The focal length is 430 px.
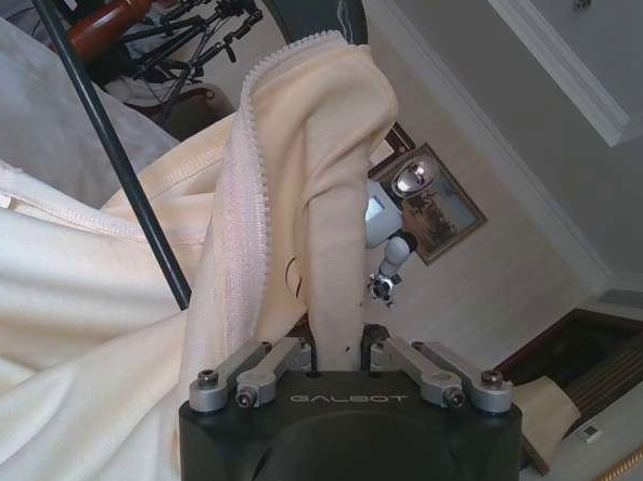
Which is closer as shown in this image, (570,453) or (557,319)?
(570,453)

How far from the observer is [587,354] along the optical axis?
10.359 ft

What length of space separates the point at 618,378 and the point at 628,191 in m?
1.141

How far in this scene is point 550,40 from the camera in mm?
2434

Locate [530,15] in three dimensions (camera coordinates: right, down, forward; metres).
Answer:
(1.216, -1.310, 2.444)

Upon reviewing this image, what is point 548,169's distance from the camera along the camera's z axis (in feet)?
10.453

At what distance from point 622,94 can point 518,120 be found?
796mm

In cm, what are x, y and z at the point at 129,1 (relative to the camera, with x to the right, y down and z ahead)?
(-54.3, -67.7, 116.8)

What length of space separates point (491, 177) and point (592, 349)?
149.9 cm

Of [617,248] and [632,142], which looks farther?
[617,248]

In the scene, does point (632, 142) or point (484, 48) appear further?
point (484, 48)

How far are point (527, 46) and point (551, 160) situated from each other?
93.9cm

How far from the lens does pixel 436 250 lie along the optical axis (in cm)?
341.9

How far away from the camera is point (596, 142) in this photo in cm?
256.1

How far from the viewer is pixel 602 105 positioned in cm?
242.1

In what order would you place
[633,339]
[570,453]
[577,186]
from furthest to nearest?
[577,186] → [633,339] → [570,453]

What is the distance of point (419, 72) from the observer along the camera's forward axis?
11.465 feet

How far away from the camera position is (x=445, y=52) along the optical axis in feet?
10.841

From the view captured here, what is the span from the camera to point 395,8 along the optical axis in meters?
3.472

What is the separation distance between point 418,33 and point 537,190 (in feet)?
5.261

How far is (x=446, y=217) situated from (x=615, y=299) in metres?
1.322

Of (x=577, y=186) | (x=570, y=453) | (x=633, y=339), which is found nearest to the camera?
(x=570, y=453)

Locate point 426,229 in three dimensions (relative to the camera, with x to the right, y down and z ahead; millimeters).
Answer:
(847, -92, 3429)
